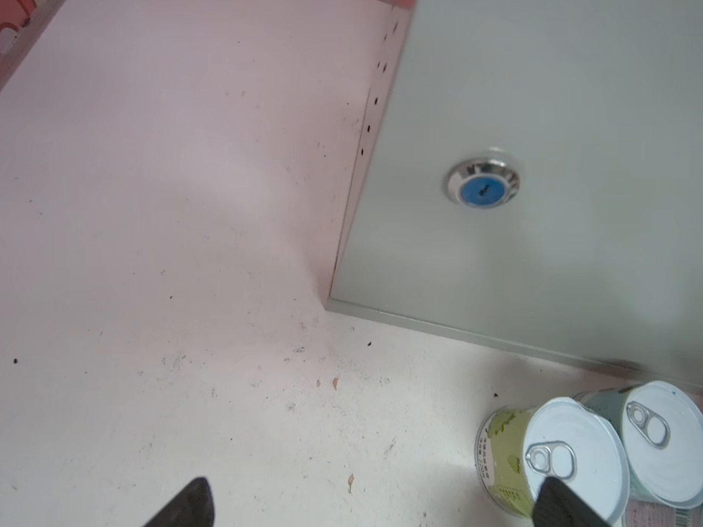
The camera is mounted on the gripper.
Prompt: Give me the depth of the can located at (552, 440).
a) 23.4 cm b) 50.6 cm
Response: a

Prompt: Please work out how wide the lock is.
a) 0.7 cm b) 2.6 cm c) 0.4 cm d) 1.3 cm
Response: b

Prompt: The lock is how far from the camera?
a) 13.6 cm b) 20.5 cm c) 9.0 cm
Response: a

